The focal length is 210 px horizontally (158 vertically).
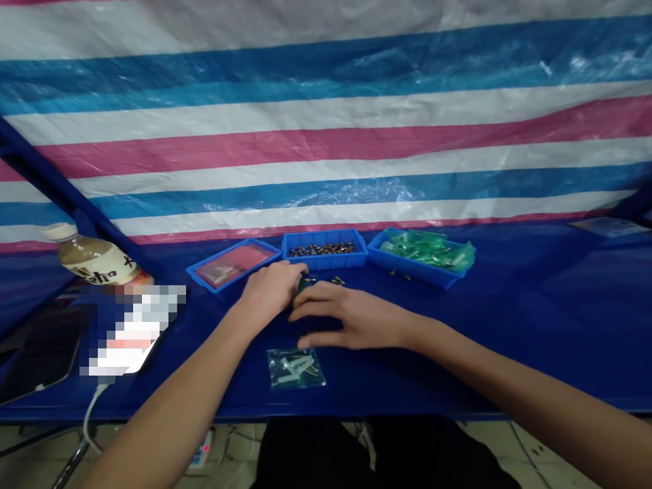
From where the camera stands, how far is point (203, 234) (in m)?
0.486

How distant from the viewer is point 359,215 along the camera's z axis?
0.522 m

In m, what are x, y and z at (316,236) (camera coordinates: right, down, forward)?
(-0.021, -0.021, 0.438)

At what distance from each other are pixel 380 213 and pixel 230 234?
0.369 metres

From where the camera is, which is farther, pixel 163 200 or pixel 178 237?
pixel 178 237

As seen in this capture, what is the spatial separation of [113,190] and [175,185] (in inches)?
4.94

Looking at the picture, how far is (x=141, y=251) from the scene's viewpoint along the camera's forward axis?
508 millimetres

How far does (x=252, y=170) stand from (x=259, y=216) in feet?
0.428

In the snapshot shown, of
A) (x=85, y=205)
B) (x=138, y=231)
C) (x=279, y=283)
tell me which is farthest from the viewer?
(x=138, y=231)

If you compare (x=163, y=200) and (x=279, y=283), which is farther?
(x=163, y=200)

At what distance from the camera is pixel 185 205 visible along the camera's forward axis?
1.462 ft

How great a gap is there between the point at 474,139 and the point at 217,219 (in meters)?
0.556

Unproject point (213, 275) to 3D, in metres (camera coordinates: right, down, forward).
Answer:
(-0.185, 0.066, 0.326)

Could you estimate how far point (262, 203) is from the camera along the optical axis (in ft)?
1.624

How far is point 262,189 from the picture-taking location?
1.563 ft

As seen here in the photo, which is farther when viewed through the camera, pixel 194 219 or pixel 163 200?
pixel 194 219

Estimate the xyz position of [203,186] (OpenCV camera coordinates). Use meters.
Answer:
(-0.264, -0.167, 0.427)

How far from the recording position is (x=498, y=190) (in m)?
0.517

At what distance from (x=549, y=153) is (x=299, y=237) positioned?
1.663 feet

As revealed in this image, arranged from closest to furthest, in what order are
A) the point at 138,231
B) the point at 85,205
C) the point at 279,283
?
the point at 279,283
the point at 85,205
the point at 138,231

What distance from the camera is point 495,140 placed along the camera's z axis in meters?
0.454

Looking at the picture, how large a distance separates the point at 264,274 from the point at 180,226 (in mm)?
350

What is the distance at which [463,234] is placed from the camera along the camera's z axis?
1.903 ft
